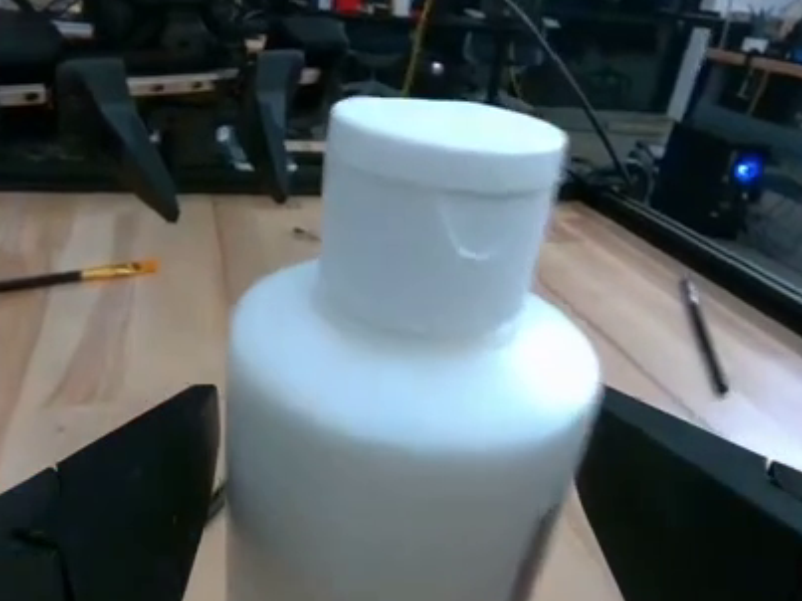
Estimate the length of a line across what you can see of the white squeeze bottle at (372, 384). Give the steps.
True size ≈ 4.7 cm
Edge pixels: (229, 384), (600, 384)
Size in the image = 600 - 229 = 371 px
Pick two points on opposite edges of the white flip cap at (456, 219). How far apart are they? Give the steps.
True size ≈ 2.5 cm
Edge pixels: (324, 201), (545, 232)
Size in the image = sqrt((545 - 324)^2 + (232 - 201)^2) = 223 px
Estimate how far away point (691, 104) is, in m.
3.476
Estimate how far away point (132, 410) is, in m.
0.278
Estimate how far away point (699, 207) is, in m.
3.096
